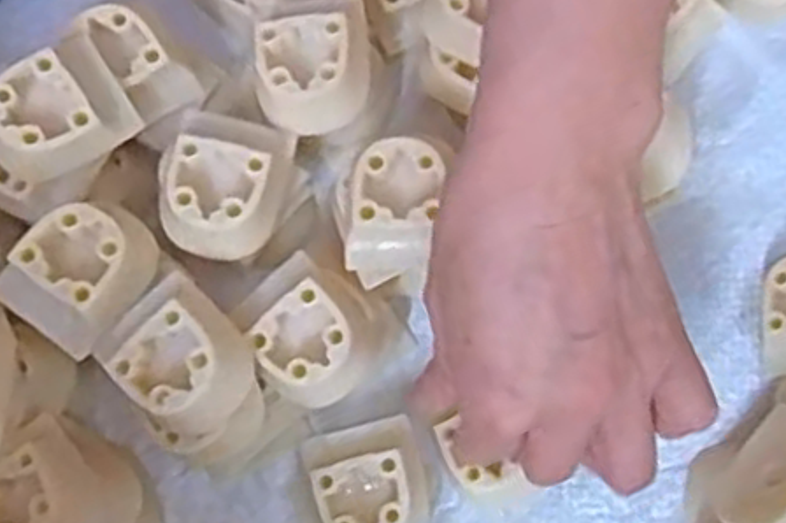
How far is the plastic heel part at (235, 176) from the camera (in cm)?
35.7
